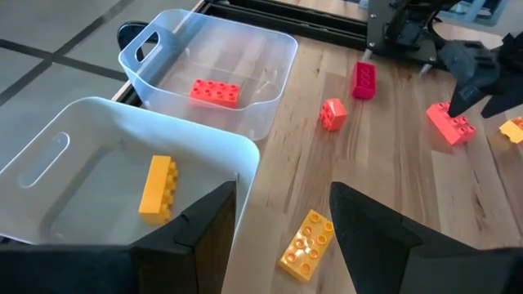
<question>Does a band rising from the image's bottom edge touch the orange-red brick located at (216, 91) before it touches the yellow brick located at (306, 246)? Answer in JSON.</question>
<answer>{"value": "no"}</answer>
<question>To tap the orange-red brick located at (216, 91) on the edge nearest to the gripper, which edge should the gripper aim for, right or left as seen by the camera? Answer in JSON.</question>
<answer>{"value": "right"}</answer>
<question>Turn this photo 90° to the right: does the yellow brick located at (306, 246) end up above or below the orange-red brick located at (216, 91)? Answer in JSON.</question>
<answer>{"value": "below"}</answer>
